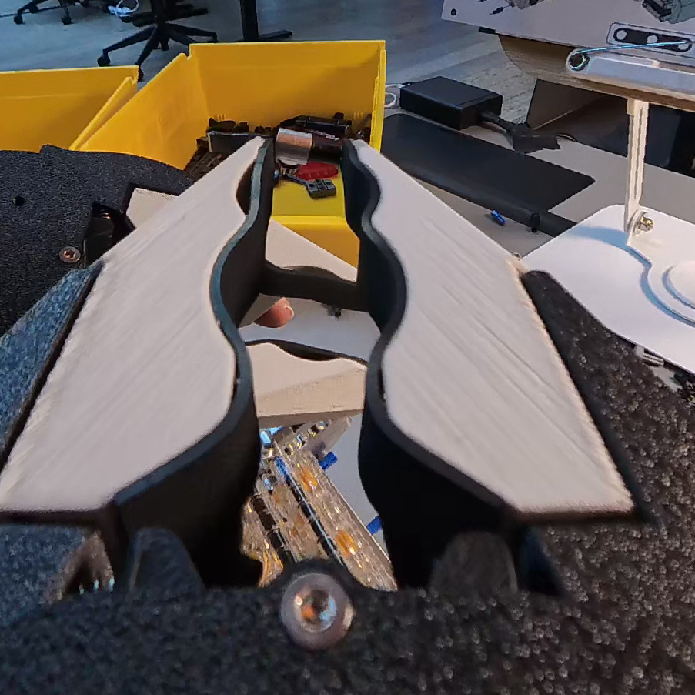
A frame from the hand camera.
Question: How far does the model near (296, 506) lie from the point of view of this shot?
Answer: The model near (296, 506) sits about 253 mm away.

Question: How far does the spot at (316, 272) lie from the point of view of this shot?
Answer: The spot at (316, 272) sits about 208 mm away.

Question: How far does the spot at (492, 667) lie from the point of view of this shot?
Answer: The spot at (492, 667) sits about 56 mm away.

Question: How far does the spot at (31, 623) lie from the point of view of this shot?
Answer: The spot at (31, 623) sits about 56 mm away.

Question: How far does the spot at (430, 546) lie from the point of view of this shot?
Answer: The spot at (430, 546) sits about 82 mm away.

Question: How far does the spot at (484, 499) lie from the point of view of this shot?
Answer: The spot at (484, 499) sits about 70 mm away.

